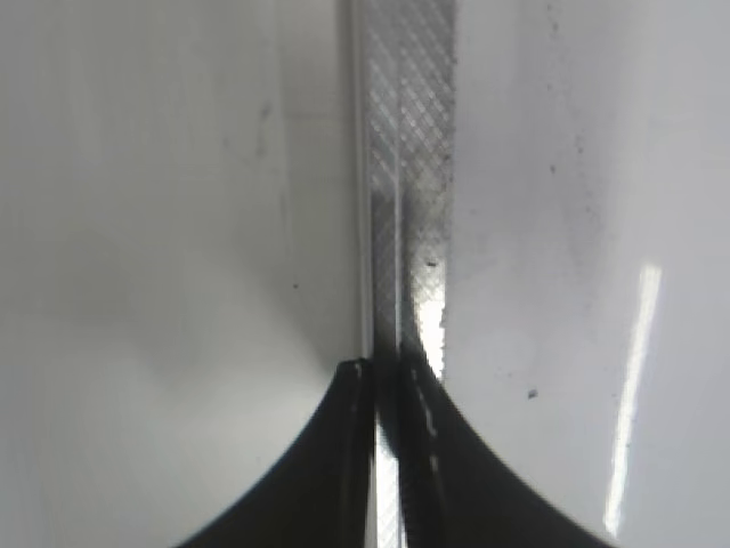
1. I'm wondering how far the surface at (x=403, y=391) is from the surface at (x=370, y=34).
6.3cm
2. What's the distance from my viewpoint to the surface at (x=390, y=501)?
11.3cm
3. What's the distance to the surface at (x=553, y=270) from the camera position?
11.9cm
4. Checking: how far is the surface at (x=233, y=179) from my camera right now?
10.6cm
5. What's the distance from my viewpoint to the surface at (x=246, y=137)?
10.4cm
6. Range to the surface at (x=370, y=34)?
9.7cm
